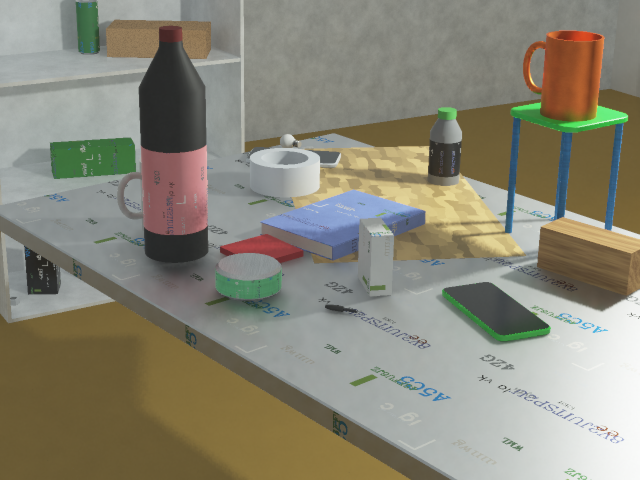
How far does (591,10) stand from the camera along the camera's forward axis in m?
5.003

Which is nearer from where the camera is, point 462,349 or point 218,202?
point 462,349

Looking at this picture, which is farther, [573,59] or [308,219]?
[308,219]

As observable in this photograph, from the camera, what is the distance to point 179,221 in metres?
1.590

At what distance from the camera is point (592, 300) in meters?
1.515

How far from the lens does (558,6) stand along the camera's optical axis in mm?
4901

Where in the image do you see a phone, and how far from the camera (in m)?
(496, 311), 1.457 m

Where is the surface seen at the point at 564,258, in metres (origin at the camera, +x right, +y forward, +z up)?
(0.326, 1.583, -0.025)

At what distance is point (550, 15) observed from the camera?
489.4cm

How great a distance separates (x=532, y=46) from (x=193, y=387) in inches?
47.70

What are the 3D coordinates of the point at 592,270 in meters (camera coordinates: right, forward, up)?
(0.357, 1.557, -0.040)

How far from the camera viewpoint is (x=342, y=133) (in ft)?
14.613

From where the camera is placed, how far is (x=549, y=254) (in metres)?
1.598

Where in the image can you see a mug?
(568, 74)

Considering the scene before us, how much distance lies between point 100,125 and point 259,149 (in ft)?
3.713

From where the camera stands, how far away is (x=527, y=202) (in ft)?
6.143

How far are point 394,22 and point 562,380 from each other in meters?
3.342

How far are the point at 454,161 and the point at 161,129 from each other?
575mm

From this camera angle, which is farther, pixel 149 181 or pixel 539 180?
pixel 539 180
